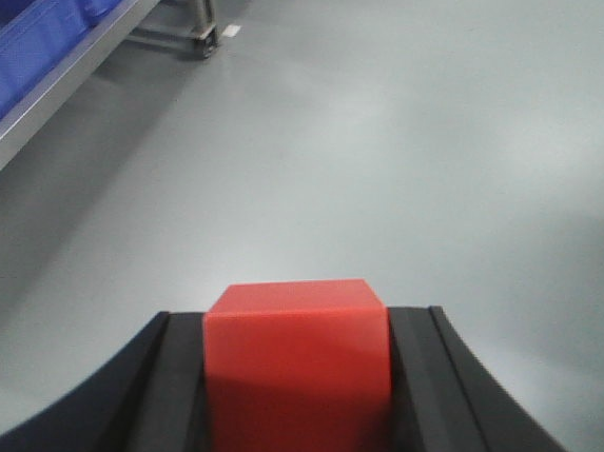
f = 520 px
Query: Tell me how far into the scene pixel (343, 138) sits, measured from the camera. Reply in plain English.
Result: The distance from the camera to pixel (343, 138) is 1.59 m.
Query: Please compare pixel (83, 401) and pixel (279, 113) and say which is nearer to the camera. Reply in plain English.
Result: Comparing pixel (83, 401) with pixel (279, 113), the nearer to the camera is pixel (83, 401).
Query: which is deeper pixel (54, 175) or pixel (436, 386)
Reply in plain English.
Result: Comparing how far pixel (54, 175) and pixel (436, 386) are from the camera, the farther is pixel (54, 175).
